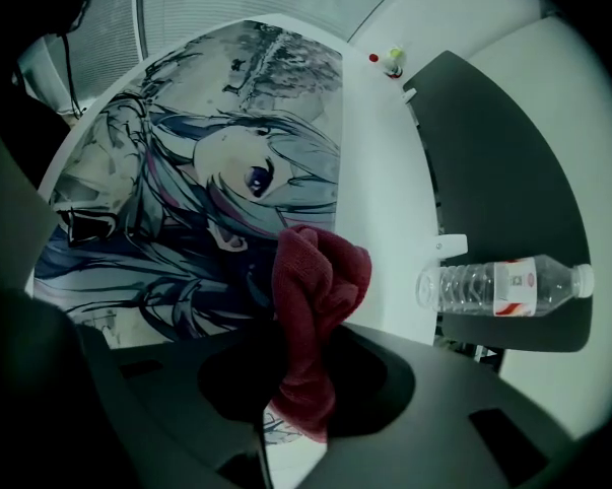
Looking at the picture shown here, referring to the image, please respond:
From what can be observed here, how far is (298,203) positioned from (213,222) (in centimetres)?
7.2

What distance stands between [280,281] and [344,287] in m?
0.04

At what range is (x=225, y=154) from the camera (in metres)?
0.11

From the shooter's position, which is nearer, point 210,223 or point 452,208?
point 210,223

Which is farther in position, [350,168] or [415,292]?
[415,292]

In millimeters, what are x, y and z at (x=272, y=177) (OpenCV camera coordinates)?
(-30, -60, 128)

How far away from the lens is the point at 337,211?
0.491 ft

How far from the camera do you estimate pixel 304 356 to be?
83mm

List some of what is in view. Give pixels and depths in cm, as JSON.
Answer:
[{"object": "bunched red cloth", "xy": [315, 279], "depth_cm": 8.6}]

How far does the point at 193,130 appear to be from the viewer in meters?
0.10

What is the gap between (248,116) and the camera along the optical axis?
12.5cm

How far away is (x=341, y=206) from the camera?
6.01 inches

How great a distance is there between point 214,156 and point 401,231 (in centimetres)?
23.1

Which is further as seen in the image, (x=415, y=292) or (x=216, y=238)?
(x=415, y=292)

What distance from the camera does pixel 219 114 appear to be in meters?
0.11

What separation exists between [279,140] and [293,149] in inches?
0.68

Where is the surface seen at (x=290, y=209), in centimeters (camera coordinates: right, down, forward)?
(-1.3, -3.0, 13.0)

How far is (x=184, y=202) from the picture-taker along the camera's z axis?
3.82 inches
